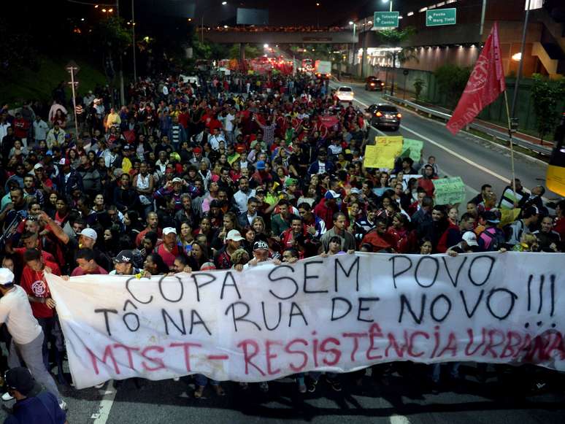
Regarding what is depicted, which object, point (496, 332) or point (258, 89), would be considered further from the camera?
point (258, 89)

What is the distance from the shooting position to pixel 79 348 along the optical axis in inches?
225

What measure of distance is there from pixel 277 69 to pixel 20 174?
58797 mm

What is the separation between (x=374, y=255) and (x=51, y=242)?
4.39 m

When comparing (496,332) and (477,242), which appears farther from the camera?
(477,242)

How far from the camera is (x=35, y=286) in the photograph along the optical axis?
19.7 feet

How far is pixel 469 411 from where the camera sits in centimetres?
568

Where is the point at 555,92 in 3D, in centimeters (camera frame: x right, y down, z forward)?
(1178, -517, 2495)

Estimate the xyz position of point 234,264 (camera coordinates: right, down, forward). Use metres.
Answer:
(-0.52, 0.57, 6.27)

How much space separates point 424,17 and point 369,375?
63.8 meters

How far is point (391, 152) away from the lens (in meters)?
12.3

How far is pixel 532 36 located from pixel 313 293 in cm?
4494

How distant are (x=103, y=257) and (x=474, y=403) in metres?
4.44

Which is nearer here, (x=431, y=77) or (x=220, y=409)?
(x=220, y=409)

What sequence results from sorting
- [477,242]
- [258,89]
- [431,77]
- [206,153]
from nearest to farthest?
1. [477,242]
2. [206,153]
3. [258,89]
4. [431,77]

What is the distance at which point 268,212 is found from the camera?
31.7 feet

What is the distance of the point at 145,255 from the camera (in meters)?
7.35

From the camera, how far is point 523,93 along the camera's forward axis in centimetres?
3266

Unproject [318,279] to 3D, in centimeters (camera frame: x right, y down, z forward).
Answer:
(36, 68, 577)

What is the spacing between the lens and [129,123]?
19.0m

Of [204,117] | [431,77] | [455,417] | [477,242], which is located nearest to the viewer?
[455,417]

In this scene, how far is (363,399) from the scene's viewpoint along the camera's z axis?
5.89 m

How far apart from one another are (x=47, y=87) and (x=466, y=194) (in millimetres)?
26782
